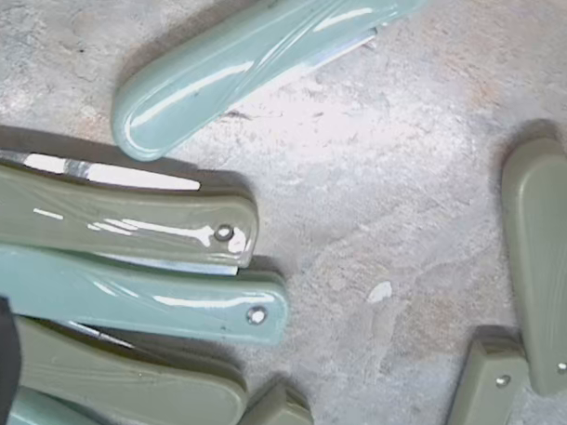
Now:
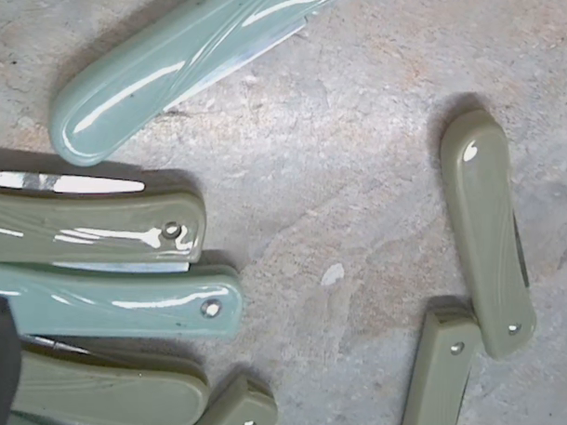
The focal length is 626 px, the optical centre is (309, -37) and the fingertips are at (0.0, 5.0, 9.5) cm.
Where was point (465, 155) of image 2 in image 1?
[528, 183]
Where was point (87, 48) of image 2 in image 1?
[154, 42]
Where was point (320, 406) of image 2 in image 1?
out of view
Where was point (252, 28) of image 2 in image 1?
[321, 35]
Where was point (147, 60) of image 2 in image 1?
[213, 59]
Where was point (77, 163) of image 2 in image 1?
[136, 156]
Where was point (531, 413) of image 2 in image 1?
out of view
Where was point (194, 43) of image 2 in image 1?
[262, 45]
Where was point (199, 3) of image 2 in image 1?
[270, 5]
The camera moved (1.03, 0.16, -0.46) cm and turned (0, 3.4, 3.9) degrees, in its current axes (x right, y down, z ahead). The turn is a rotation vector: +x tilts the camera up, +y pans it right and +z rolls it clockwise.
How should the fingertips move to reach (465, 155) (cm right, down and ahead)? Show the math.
Same point in image 1: (528, 183)
Lens distortion: small
With the camera's turn undone = (528, 183) rotated by (0, -3.4, -3.9) degrees = (501, 165)
Shift in x = 501 - 465 = 36 px
Pixels from centre = 501 - 309 = 192 px
Depth = (focal length · move right - pixels from centre · move ahead) / shift = (626 · 1.03 - 192 · (-0.46)) / 36 = (644.78 - (-88.32)) / 36 = 733.1 / 36 = 20.4 cm
Right of the camera ≈ 5.1 cm
Down from the camera ≈ 5.9 cm
Offset = (right, down, depth) - fingertips = (5.1, 5.9, 20.4) - (0.0, 5.0, 9.5) = (5.1, 0.9, 10.9) cm
Between the fingers? no
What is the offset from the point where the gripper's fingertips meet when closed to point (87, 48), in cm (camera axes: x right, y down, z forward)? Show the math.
Same point in image 1: (154, 42)
Lens distortion: small
With the camera's turn undone = (154, 42) rotated by (0, -3.4, -3.9) degrees = (120, 55)
Shift in x = 120 - 87 = 33 px
Pixels from centre = 120 - 309 = -189 px
Depth = (focal length · move right - pixels from centre · move ahead) / shift = (626 · 1.03 - (-189) · (-0.46)) / 33 = (644.78 - 86.94) / 33 = 557.84 / 33 = 16.9 cm
Right of the camera ≈ -6.0 cm
Down from the camera ≈ 2.1 cm
Offset = (right, down, depth) - fingertips = (-6.0, 2.1, 16.9) - (0.0, 5.0, 9.5) = (-6.0, -2.9, 7.4) cm
Between the fingers? no
